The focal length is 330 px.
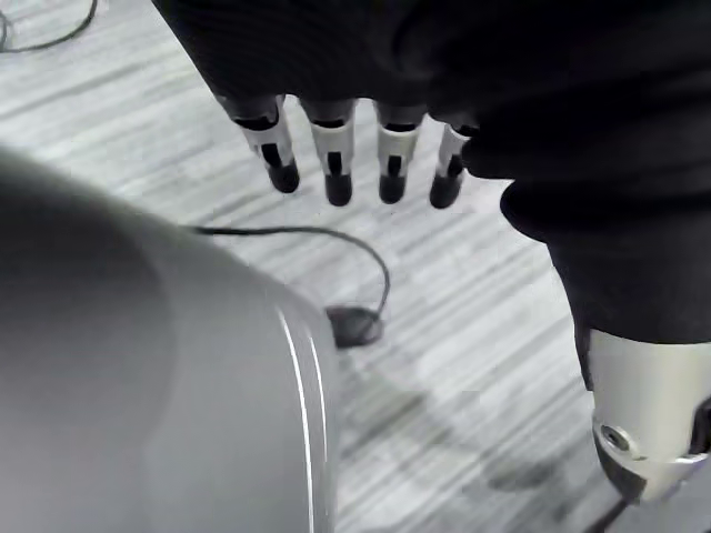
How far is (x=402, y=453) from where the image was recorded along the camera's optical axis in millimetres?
537

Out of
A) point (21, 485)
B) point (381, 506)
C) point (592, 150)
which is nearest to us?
point (592, 150)

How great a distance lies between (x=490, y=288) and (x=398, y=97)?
58.9 cm

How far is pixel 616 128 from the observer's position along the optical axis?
0.213ft

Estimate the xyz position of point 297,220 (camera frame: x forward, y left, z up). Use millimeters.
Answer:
(559, 114, 96)

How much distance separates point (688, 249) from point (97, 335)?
0.220 m

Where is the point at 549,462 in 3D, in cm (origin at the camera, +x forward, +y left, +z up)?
(57.2, -32.0, -32.0)

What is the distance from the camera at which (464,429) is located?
560mm

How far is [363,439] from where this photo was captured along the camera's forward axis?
1.742ft

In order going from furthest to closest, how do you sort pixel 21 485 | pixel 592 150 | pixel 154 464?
pixel 154 464 → pixel 21 485 → pixel 592 150

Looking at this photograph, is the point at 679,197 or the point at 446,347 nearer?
the point at 679,197

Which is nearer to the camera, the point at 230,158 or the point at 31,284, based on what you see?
the point at 31,284

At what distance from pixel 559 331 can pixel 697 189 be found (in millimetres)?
622

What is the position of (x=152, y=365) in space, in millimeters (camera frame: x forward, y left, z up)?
(165, 105, -44)

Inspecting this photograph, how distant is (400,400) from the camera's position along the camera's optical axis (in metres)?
0.551

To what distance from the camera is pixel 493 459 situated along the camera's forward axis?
55.8 centimetres

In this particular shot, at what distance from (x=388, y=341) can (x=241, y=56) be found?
0.525 m

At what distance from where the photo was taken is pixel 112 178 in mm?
495

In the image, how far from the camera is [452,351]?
0.580 m

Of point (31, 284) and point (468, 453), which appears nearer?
point (31, 284)

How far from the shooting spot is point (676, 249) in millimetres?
89

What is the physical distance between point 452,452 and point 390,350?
196 mm

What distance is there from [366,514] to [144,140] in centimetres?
67.3
